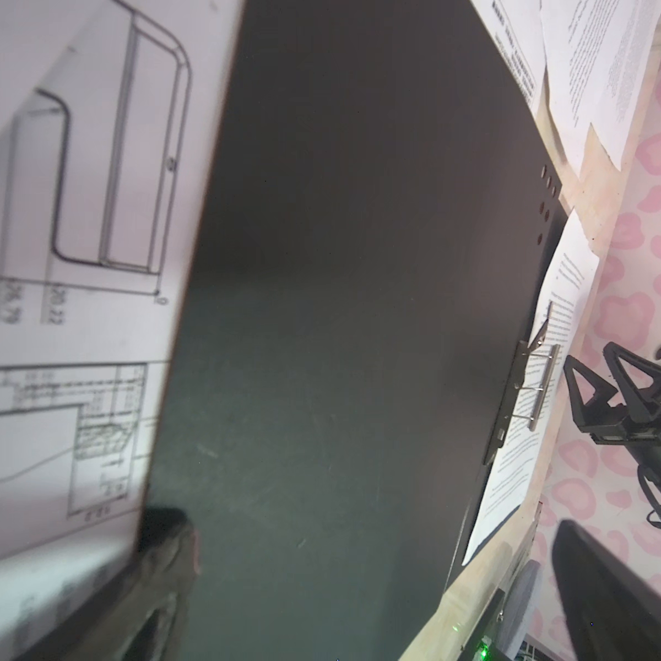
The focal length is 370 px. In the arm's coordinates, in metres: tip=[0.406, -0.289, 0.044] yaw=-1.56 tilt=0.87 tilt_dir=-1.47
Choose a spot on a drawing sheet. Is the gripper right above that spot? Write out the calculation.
Drawing sheet: pixel (15, 326)
Where the gripper would land: (279, 473)
Gap right in the picture ~ -0.046 m
Gap up in the picture ~ 0.060 m
Picture right, in the arm's axes = (cos(yaw), sin(yaw)) = (cos(-1.56), sin(-1.56)) = (0.011, -1.000)
Picture up, in the arm's axes = (-sin(yaw), cos(yaw)) = (1.000, 0.011)
Move = gap right * picture right + gap up * picture up = -0.046 * (0.011, -1.000) + 0.060 * (1.000, 0.011) = (0.059, 0.047) m
New position = tip + move = (0.406, -0.289) + (0.059, 0.047) = (0.465, -0.242) m
Distance to move = sqrt(0.059**2 + 0.047**2) = 0.075 m
Lined up (within 0.02 m)? 0.075 >= 0.02, so no
